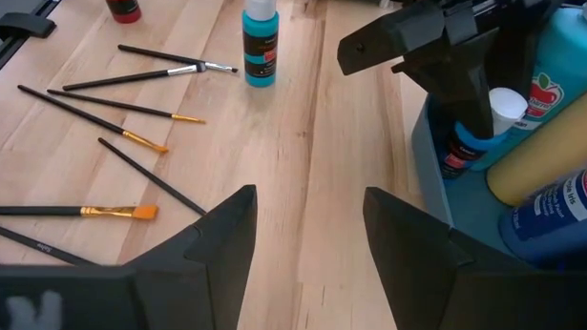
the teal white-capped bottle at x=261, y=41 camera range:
28.5 cm
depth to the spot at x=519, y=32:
19.8 cm
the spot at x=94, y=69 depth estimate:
32.8 cm
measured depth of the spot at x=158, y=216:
25.1 cm
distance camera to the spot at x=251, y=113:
31.4 cm
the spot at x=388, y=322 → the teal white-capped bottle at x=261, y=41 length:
25.7 cm
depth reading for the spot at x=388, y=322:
22.6 cm
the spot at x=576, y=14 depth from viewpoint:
19.4 cm
